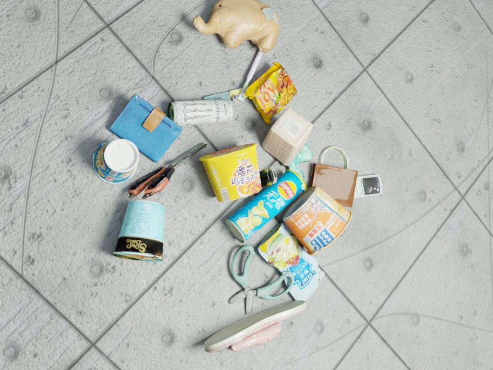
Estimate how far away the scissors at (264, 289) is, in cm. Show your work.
Edges: (230, 256), (286, 294)
True span across the line of sight ~ 16.4 cm
Span in pixels = sqrt((286 - 230)**2 + (294 - 256)**2) = 68 px
Focal length ~ 500 px
Depth = focal length * true span / span in pixels = 500 * 16.4 / 68 = 120.6 cm
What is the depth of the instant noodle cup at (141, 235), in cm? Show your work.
Edges: (139, 200), (139, 260)
True span across the line of sight ~ 13.0 cm
Span in pixels = 260 - 200 = 60 px
Depth = focal length * true span / span in pixels = 500 * 13.0 / 60 = 108.3 cm
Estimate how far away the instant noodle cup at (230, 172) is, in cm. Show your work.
Edges: (199, 159), (256, 145)
True span across the line of sight ~ 13.9 cm
Span in pixels = sqrt((256 - 199)**2 + (159 - 145)**2) = 59 px
Depth = focal length * true span / span in pixels = 500 * 13.9 / 59 = 117.8 cm
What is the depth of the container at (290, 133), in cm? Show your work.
Edges: (302, 117), (272, 156)
True span across the line of sight ~ 12.1 cm
Span in pixels = sqrt((302 - 272)**2 + (156 - 117)**2) = 49 px
Depth = focal length * true span / span in pixels = 500 * 12.1 / 49 = 123.5 cm
